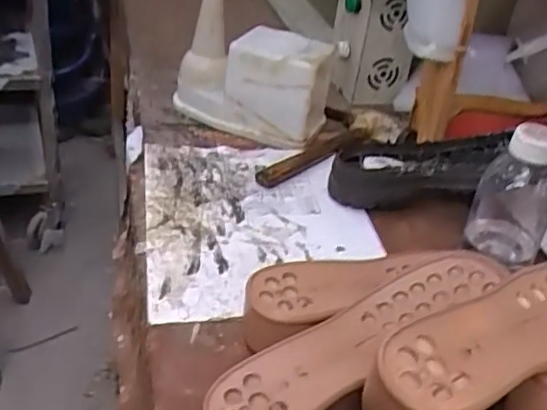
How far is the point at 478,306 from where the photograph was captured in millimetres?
421

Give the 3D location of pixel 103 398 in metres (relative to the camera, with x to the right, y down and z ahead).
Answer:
(-0.350, 0.398, 1.344)

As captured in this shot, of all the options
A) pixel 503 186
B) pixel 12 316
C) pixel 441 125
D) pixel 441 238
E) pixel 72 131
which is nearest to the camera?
pixel 503 186

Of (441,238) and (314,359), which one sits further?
(441,238)

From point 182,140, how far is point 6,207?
1.052 meters

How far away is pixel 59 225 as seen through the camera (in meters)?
1.763

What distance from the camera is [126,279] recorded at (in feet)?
2.277

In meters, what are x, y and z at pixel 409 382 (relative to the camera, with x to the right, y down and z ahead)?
(0.075, 0.098, 0.360)

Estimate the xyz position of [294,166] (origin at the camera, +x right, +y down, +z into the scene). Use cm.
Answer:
(2.5, -4.6, 78.4)

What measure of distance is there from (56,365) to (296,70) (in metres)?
0.955

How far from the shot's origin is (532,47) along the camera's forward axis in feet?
2.725

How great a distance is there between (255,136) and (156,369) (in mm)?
421

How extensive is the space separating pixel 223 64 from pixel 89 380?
2.710ft

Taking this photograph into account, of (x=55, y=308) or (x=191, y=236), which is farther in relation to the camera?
(x=55, y=308)

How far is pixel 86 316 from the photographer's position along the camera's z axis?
62.04 inches

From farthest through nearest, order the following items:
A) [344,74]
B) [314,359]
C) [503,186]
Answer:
[344,74], [503,186], [314,359]

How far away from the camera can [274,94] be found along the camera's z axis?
84.3 centimetres

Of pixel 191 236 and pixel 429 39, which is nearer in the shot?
pixel 191 236

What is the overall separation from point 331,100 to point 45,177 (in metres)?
0.934

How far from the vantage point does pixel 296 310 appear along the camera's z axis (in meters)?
0.511

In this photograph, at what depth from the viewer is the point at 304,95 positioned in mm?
828

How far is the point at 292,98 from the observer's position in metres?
0.840

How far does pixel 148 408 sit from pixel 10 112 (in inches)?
71.30
